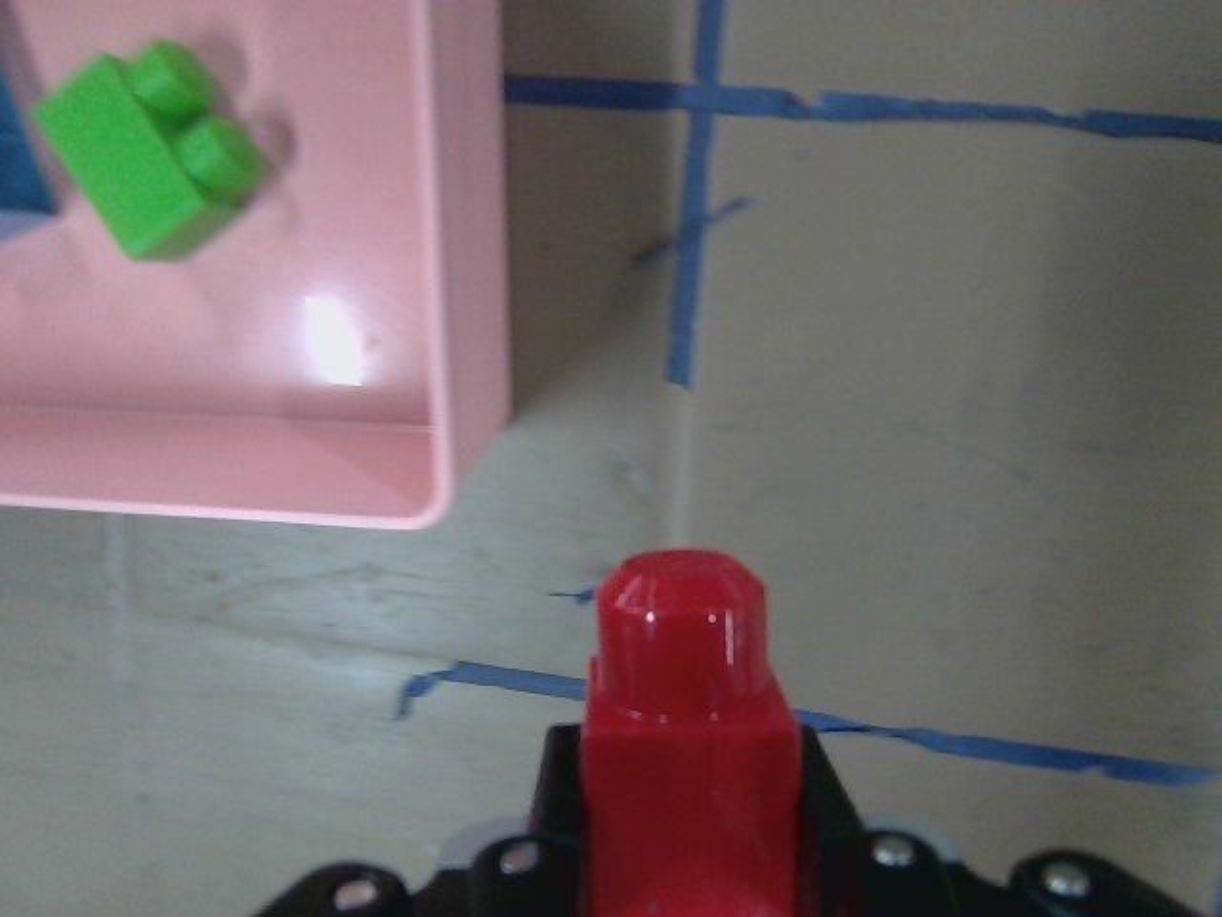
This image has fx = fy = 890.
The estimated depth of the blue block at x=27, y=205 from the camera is 367 mm.
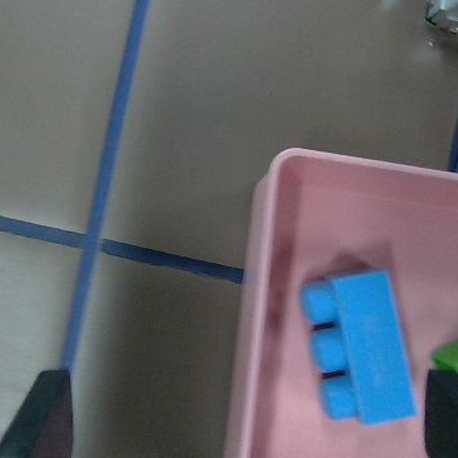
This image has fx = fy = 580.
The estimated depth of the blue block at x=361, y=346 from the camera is 392 mm.
